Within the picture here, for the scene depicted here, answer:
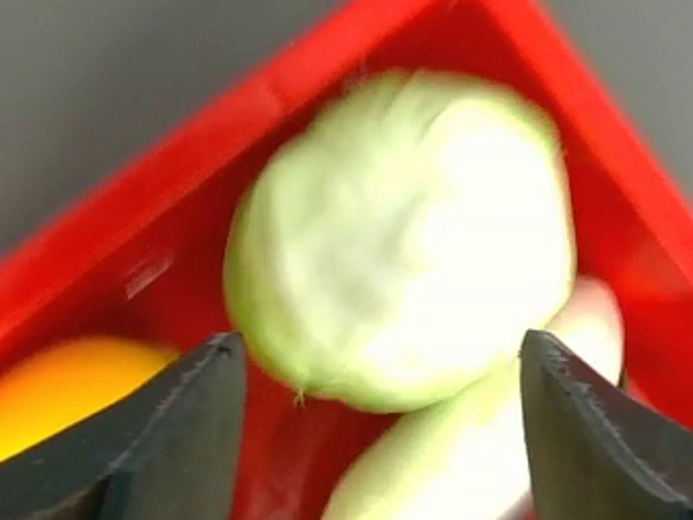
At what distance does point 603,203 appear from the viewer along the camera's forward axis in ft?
0.751

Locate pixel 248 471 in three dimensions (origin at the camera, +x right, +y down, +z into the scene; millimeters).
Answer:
(-31, 68, 260)

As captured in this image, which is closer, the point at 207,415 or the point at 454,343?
the point at 207,415

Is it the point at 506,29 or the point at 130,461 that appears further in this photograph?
the point at 506,29

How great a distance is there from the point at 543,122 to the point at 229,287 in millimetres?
95

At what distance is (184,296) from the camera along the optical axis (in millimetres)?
259

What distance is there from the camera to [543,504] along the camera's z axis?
0.126 meters

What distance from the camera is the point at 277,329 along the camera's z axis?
0.192 metres

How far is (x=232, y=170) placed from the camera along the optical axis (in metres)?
0.203

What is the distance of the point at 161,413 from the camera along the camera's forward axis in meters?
0.104

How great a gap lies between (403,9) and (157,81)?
103mm

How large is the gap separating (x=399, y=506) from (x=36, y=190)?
15.2cm

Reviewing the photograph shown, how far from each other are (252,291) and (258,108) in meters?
0.045

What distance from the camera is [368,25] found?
0.205 m

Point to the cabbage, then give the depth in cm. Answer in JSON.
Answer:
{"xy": [401, 238], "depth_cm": 18.1}

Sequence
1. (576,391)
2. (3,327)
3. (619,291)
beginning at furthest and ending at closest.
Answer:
1. (619,291)
2. (3,327)
3. (576,391)

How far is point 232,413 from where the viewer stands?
14.0 centimetres

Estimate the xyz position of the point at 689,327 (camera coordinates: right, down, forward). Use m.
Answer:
(0.101, 0.020, 0.233)
